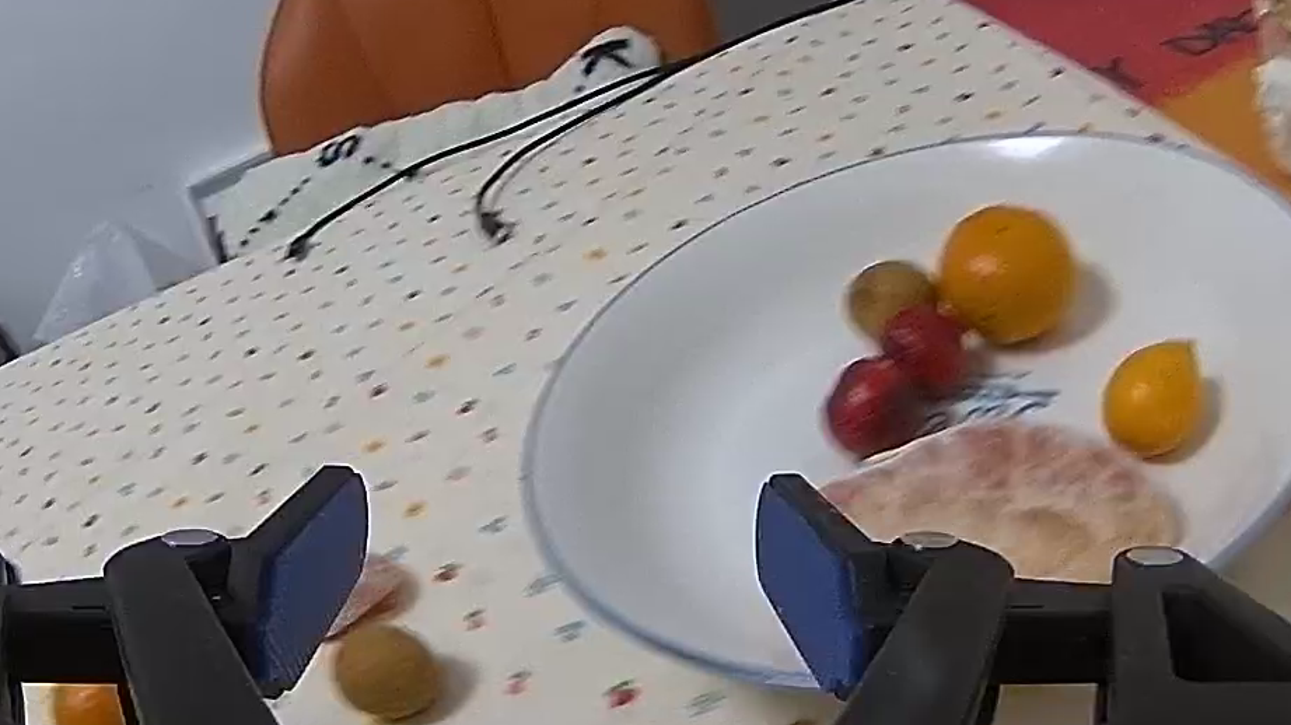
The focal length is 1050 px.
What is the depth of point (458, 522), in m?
0.313
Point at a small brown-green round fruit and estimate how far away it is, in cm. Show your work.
Location: (880, 291)
Opposite edges: (850, 316), (923, 273)
Apparent size = √((923 − 850)² + (316 − 273)²) = 85 px
Actual size ≈ 2.4 cm
Depth = focal length × actual size ÷ apparent size = 1050 × 2.4 ÷ 85 = 29.6 cm
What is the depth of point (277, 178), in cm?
99.8
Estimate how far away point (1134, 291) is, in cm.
26.0
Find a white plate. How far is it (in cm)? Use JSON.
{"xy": [693, 392], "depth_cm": 30.1}
